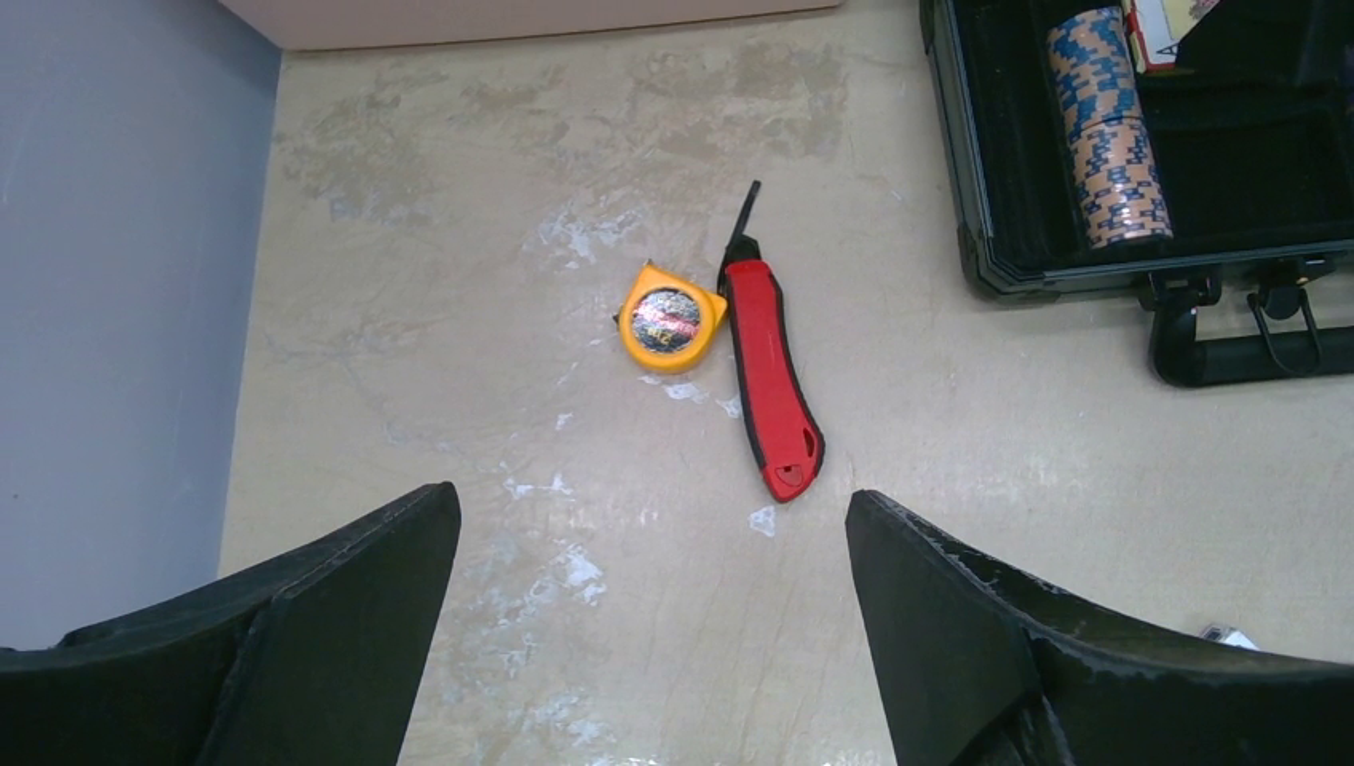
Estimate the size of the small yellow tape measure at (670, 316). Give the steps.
Real span ≈ 5.6 cm
Opposite edges: (645, 367), (688, 282)
Span in the image = √((688 − 645)² + (367 − 282)²) = 95 px
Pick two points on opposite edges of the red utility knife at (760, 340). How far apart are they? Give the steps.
Real span ≈ 16.4 cm
Opposite edges: (734, 232), (799, 493)
Span in the image = √((799 − 734)² + (493 − 232)²) = 269 px
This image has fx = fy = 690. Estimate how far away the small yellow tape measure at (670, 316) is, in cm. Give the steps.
Depth = focal length × real span ÷ span in the image = 690 × 5.6 ÷ 95 = 40.7 cm
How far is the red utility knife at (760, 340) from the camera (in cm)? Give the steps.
Depth = focal length × real span ÷ span in the image = 690 × 16.4 ÷ 269 = 42.1 cm
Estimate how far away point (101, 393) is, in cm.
38.2
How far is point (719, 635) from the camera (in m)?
0.39
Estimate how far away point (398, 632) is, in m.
0.12
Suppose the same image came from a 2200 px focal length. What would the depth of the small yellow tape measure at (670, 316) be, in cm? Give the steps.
Depth = focal length × real span ÷ span in the image = 2200 × 5.6 ÷ 95 = 129.7 cm
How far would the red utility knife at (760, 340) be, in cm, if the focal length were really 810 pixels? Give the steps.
Depth = focal length × real span ÷ span in the image = 810 × 16.4 ÷ 269 = 49.4 cm
